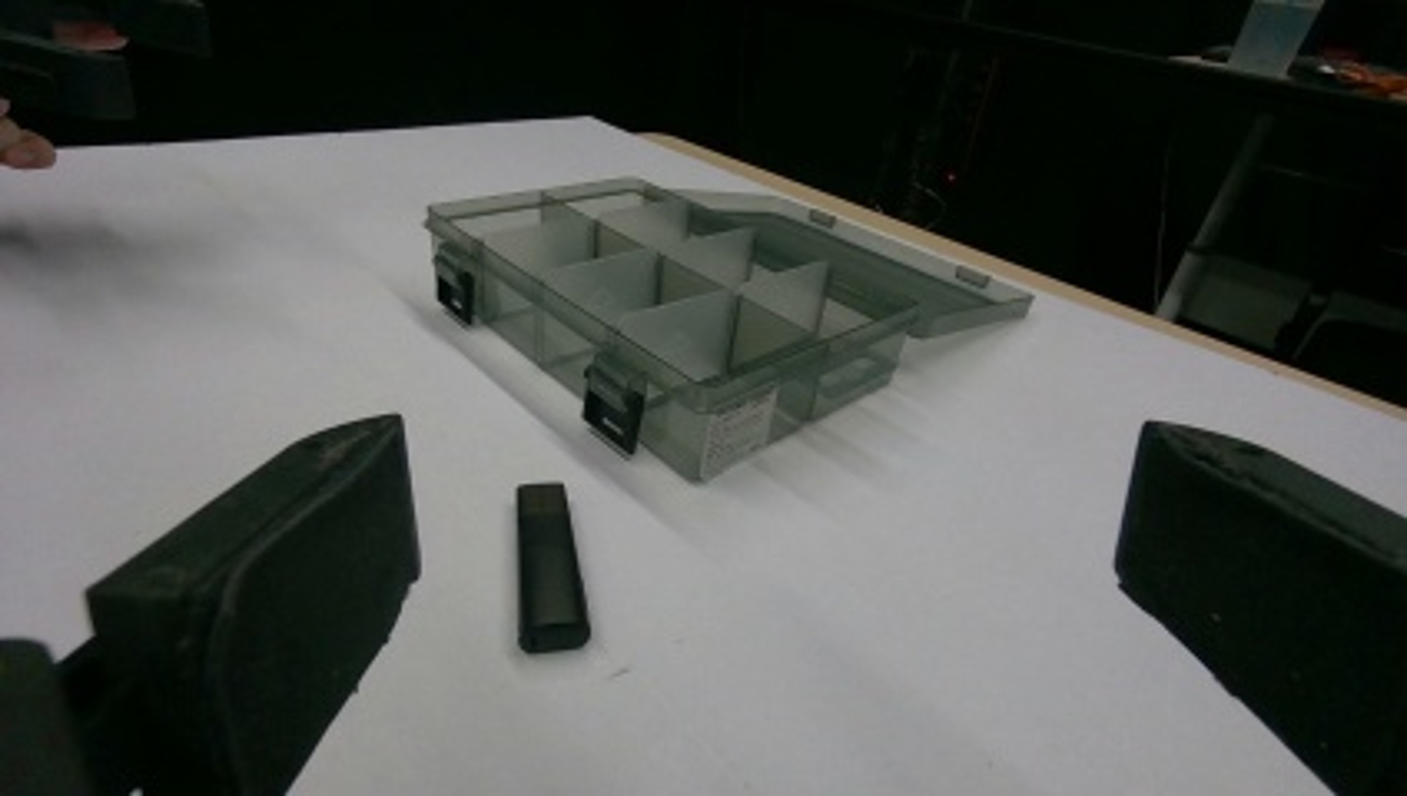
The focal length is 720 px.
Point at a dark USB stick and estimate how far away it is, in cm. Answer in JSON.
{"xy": [555, 625], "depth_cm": 18.3}
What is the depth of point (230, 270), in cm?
35.2
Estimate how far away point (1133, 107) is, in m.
1.44
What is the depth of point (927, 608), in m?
0.22
